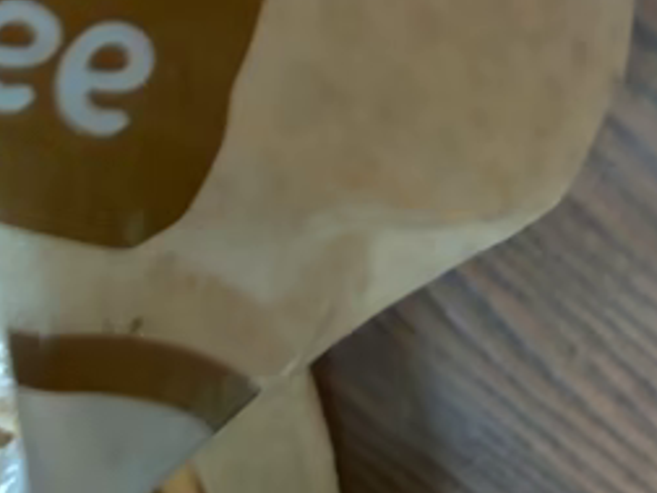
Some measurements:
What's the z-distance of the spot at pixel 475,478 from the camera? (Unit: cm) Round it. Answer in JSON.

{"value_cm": 14}

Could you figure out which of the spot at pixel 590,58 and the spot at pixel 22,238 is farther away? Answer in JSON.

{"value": "spot at pixel 590,58"}

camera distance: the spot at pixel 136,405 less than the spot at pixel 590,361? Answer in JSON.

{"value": true}

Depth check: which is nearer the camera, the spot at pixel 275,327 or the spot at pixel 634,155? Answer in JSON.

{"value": "spot at pixel 275,327"}

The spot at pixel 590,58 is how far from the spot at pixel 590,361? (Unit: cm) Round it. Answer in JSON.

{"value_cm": 5}

